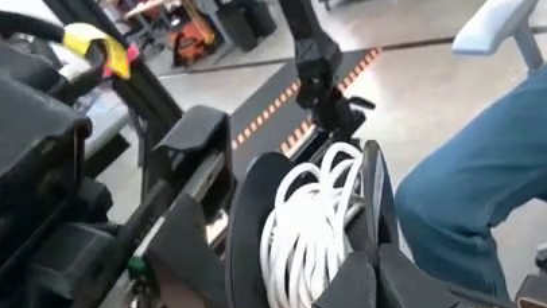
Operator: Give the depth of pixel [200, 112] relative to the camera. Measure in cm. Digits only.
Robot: 20.7
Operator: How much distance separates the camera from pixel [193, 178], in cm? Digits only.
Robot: 20.6
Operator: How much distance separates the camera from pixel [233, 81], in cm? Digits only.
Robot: 394.4
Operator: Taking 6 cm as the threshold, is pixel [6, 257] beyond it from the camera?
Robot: Yes.
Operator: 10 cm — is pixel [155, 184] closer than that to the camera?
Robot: No.
